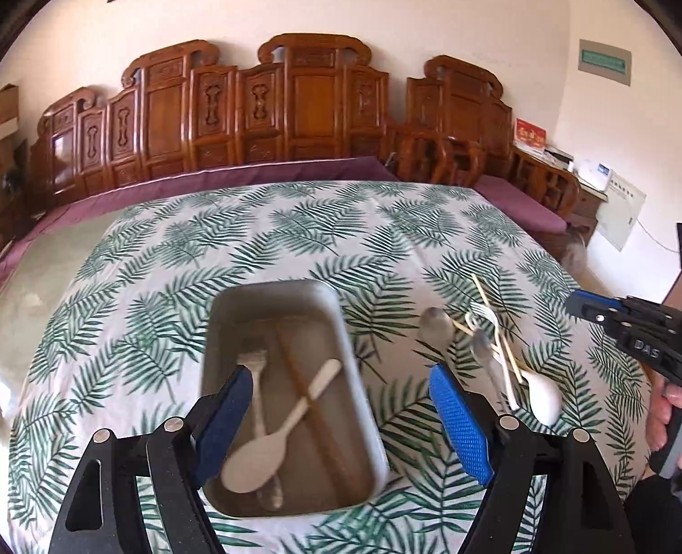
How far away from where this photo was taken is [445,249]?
0.445m

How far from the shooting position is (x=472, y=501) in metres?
0.154

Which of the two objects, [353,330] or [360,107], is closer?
[353,330]

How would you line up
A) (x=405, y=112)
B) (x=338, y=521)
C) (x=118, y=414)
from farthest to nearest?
1. (x=405, y=112)
2. (x=118, y=414)
3. (x=338, y=521)

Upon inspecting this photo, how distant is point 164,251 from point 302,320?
0.284m

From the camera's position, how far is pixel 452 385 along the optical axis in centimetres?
9.2

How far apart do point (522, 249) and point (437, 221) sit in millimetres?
192

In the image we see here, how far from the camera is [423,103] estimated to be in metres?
1.157

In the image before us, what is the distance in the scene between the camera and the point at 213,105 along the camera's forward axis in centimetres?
97.7

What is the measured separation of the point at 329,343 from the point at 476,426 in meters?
0.217

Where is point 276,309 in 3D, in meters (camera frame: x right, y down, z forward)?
(-0.069, 0.034, 0.288)

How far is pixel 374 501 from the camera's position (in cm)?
16.0

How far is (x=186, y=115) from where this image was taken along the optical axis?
3.158ft

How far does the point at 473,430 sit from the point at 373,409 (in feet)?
0.568

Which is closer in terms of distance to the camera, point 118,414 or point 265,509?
point 265,509

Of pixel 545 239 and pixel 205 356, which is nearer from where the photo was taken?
pixel 205 356

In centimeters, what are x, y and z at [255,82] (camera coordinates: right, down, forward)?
(-38.1, -87.7, 97.7)

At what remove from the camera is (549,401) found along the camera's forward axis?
20.6cm

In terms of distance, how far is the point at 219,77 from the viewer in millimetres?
923

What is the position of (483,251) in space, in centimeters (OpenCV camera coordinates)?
(25.9, -5.1, 45.9)

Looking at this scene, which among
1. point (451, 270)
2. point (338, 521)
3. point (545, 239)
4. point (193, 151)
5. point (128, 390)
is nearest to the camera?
point (338, 521)

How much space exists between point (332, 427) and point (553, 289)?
440mm

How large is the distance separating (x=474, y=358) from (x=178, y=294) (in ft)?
1.222
